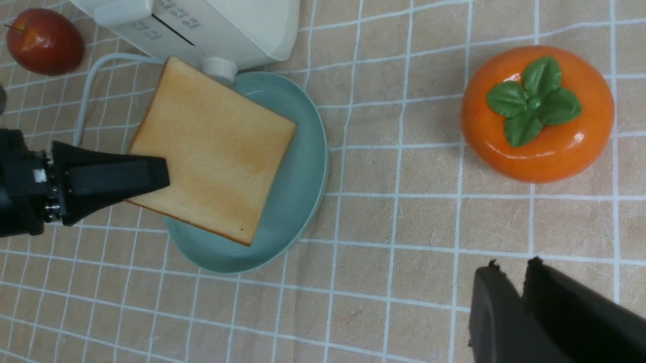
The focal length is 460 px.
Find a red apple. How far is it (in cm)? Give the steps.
Location: (46, 40)
Endpoints: (19, 64), (71, 22)
Apparent size = √((71 − 19)² + (64 − 22)²) = 67 px
Real size ≈ 8.2 cm
Depth = focal length × real size ÷ apparent size = 460 × 8.2 ÷ 67 = 56.3 cm
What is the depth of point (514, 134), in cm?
27.6
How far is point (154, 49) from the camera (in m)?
0.396
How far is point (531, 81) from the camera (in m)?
0.275
